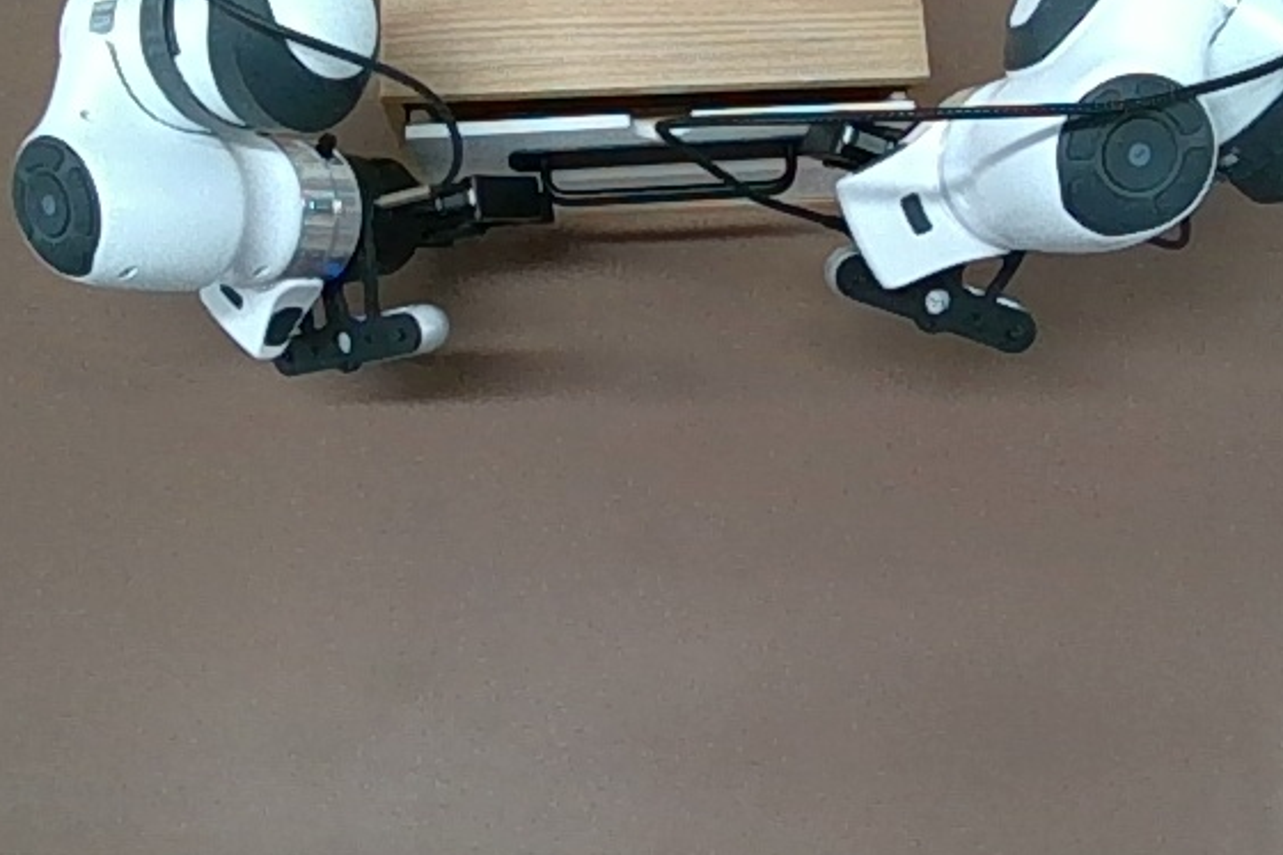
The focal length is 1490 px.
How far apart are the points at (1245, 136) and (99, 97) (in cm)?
55.4
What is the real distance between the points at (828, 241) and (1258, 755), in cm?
46.7
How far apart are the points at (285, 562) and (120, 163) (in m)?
0.411
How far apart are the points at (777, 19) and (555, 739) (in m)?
0.505
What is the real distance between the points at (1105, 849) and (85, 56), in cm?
80.0
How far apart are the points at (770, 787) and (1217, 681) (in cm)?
31.7
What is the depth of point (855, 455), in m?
1.084
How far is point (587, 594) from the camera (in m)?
1.051
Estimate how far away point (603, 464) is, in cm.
108.2
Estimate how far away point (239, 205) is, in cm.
78.7
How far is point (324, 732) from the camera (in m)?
1.023
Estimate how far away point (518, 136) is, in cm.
95.2
